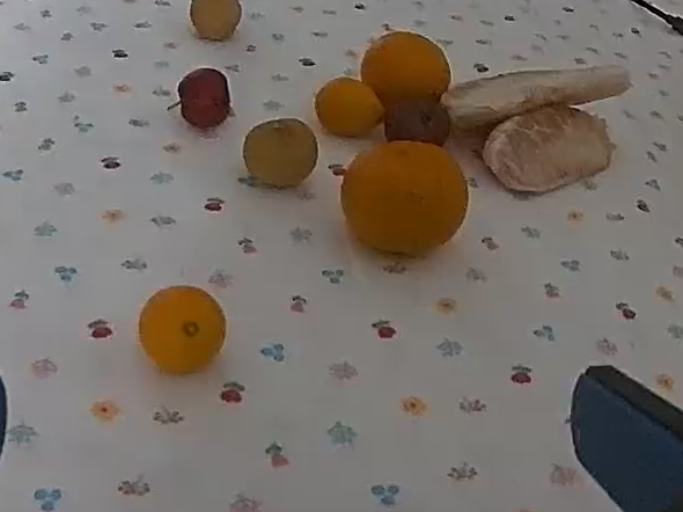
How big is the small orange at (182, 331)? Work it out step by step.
Actual size ≈ 2.5 cm
Endpoints: (182, 286), (182, 374)
Size in the image = 374 - 286 = 88 px
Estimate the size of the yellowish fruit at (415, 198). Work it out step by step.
Actual size ≈ 4.3 cm
Endpoints: (342, 198), (468, 198)
Size in the image = 468 - 342 = 126 px
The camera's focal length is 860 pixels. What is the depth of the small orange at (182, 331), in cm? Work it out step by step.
Depth = focal length × actual size / size in the image = 860 × 2.5 / 88 = 24.4 cm
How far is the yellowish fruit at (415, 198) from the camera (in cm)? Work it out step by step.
Depth = focal length × actual size / size in the image = 860 × 4.3 / 126 = 29.3 cm
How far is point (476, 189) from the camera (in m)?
0.333
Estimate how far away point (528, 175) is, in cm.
33.3
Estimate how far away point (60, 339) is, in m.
0.244
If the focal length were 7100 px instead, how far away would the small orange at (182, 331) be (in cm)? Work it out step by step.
Depth = focal length × actual size / size in the image = 7100 × 2.5 / 88 = 201.7 cm
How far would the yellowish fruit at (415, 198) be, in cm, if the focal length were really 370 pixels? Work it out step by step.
Depth = focal length × actual size / size in the image = 370 × 4.3 / 126 = 12.6 cm
